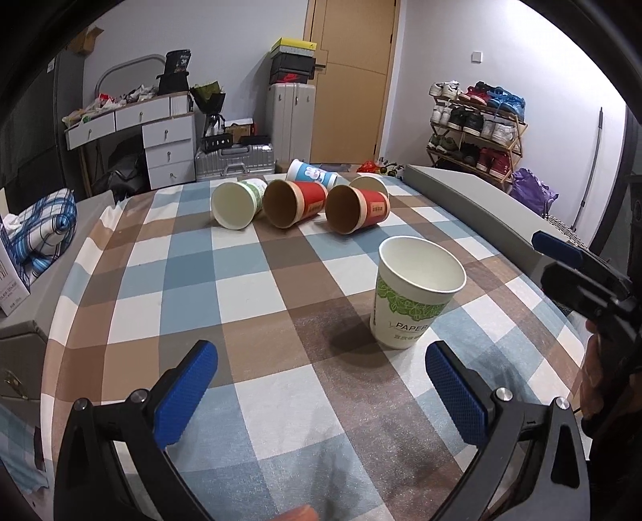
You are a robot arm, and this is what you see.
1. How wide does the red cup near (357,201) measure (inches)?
2.4 in.
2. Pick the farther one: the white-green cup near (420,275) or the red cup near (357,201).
The red cup.
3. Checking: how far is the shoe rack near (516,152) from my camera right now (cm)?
94.4 cm.
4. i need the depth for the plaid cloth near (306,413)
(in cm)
15.5 cm.
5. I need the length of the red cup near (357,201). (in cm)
9.3 cm.
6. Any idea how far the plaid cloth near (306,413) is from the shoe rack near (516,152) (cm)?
157.3 cm.
